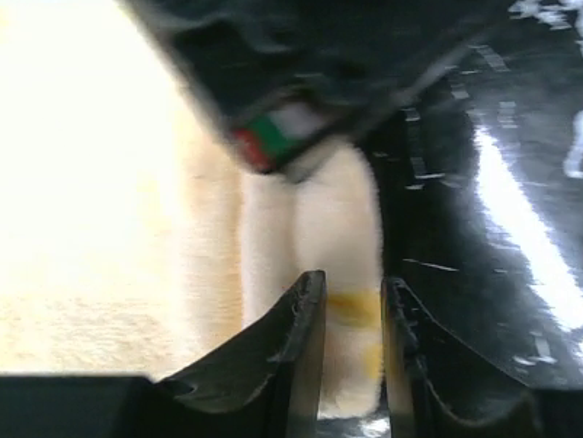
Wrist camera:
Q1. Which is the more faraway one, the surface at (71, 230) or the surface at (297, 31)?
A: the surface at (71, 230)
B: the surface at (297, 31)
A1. A

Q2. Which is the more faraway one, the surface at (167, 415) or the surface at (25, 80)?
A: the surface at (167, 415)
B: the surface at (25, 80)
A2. B

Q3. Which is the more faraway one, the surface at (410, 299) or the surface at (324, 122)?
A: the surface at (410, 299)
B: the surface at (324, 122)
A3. A

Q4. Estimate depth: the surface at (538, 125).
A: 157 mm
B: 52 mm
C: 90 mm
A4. A

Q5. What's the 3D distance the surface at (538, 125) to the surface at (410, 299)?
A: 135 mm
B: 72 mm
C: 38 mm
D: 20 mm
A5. B

